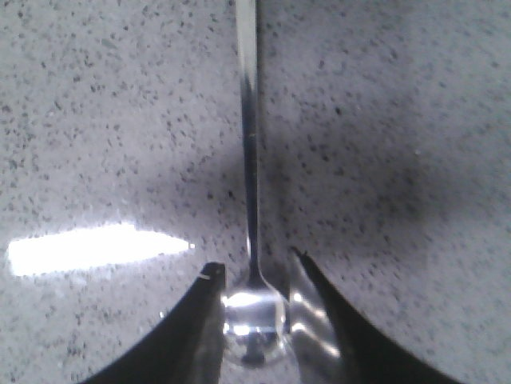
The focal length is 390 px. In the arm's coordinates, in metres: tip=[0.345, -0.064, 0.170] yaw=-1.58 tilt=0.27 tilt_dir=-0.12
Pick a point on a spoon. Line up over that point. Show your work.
Spoon: at (256, 308)
Spot straight below the gripper: (257, 241)
Gap right in the picture ≈ -0.002 m
Gap up in the picture ≈ -0.029 m
Picture right, in the arm's axes = (cos(yaw), sin(yaw)) = (cos(-1.58), sin(-1.58)) = (-0.009, -1.000)
Picture up, in the arm's axes = (-sin(yaw), cos(yaw)) = (1.000, -0.009)
Move = gap right × picture right + gap up × picture up = -0.002 × (-0.009, -1.000) + (-0.029) × (1.000, -0.009) = (-0.029, 0.002) m
Goal = tip + move = (0.345, -0.064) + (-0.029, 0.002) = (0.316, -0.062) m
Distance to move = √((-0.029)² + 0.002²) = 0.029 m
Lined up before moving (within 0.02 m)? 0.029 ≥ 0.02, so no
